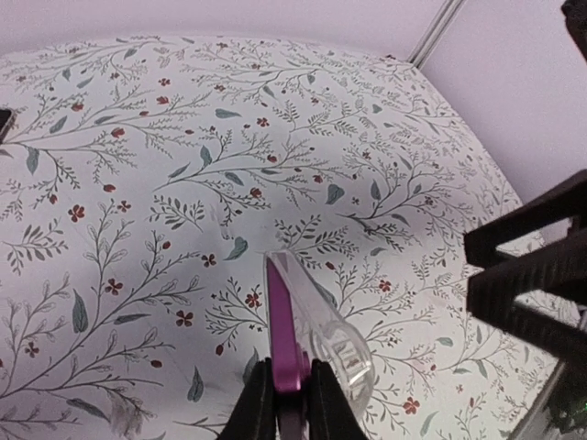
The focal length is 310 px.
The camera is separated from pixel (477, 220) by 41.8 cm.
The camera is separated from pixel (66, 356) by 17.3 cm.
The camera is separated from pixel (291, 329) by 9.4 cm.
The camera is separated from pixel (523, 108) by 50.4 cm.
